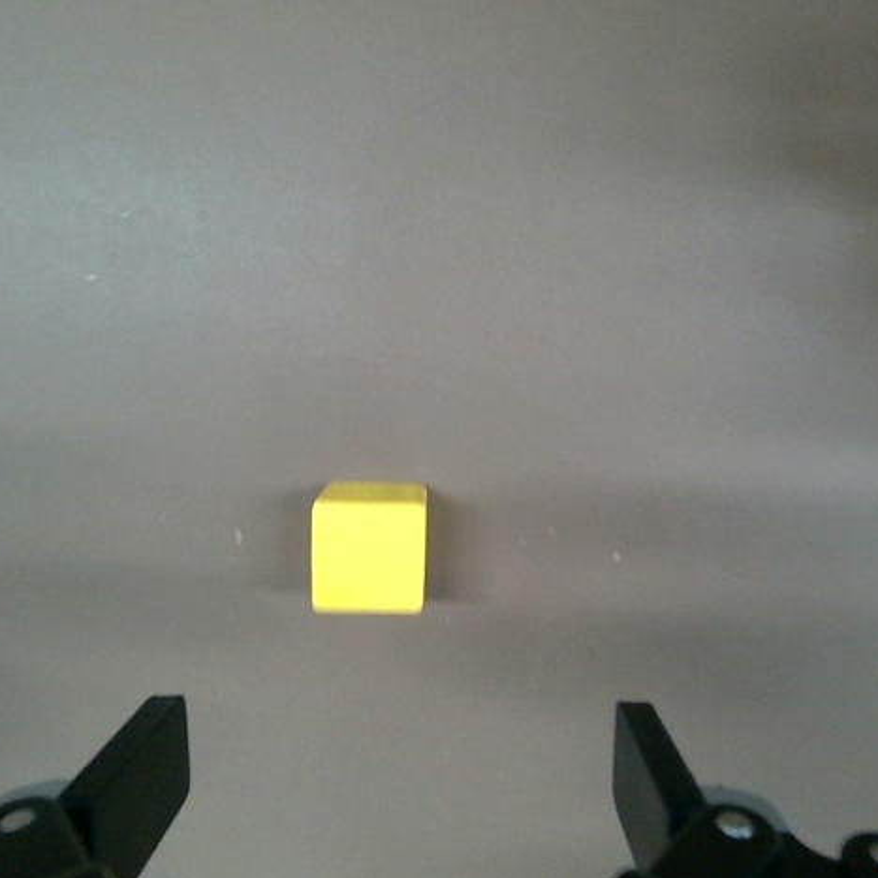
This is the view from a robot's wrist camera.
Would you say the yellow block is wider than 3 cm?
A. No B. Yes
B
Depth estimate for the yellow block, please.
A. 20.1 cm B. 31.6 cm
B
